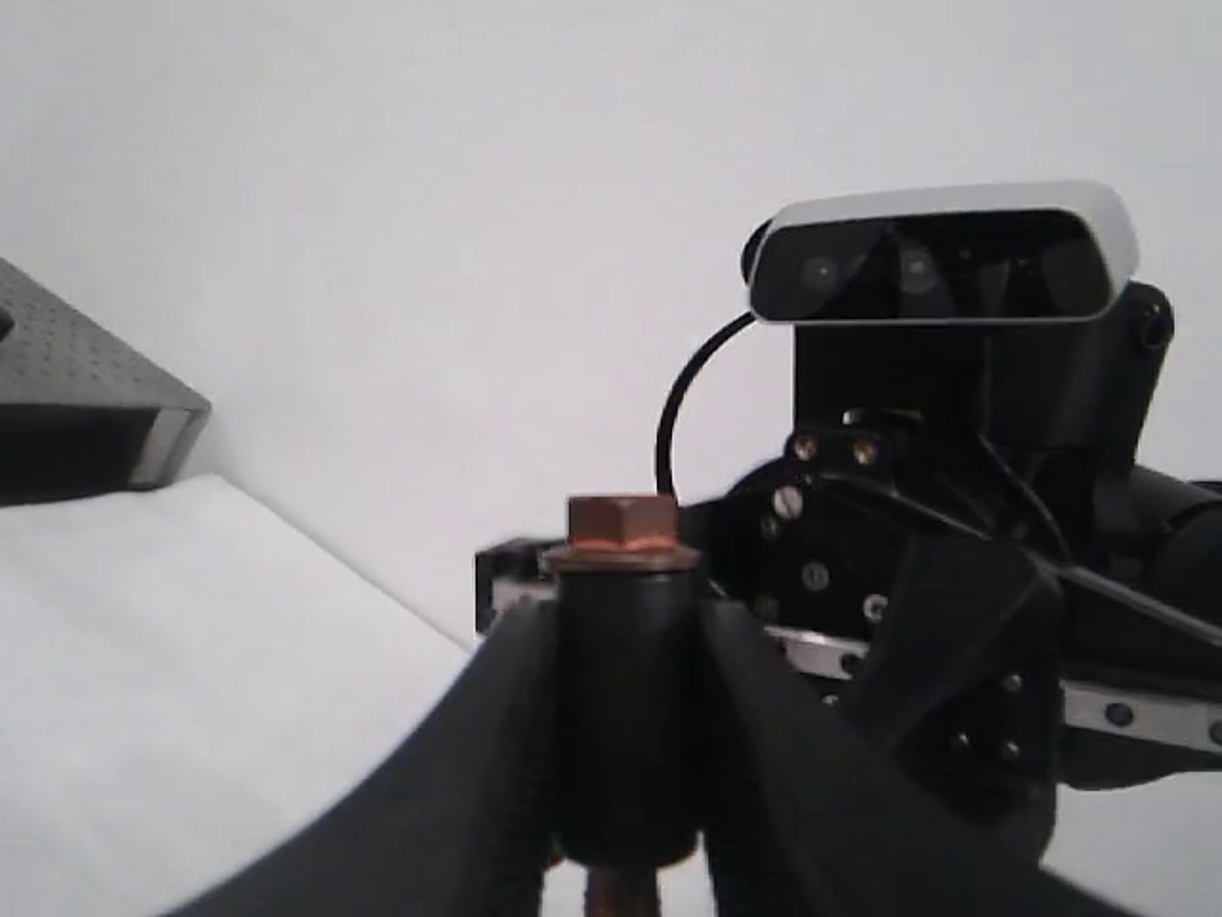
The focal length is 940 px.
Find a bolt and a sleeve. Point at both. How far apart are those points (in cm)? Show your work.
Bolt: at (621, 528), depth ≈ 11.2 cm
Sleeve: at (621, 669), depth ≈ 10.3 cm
Difference across the image ≈ 1.4 cm
Depth difference = 11.2 - 10.3 = 0.9 cm
Total distance = sqrt(difference across the image^2 + depth difference^2) = sqrt(1.4^2 + 0.9^2) = 1.7 cm
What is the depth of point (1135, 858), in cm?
69.9
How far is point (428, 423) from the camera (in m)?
0.803
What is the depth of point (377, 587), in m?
0.823
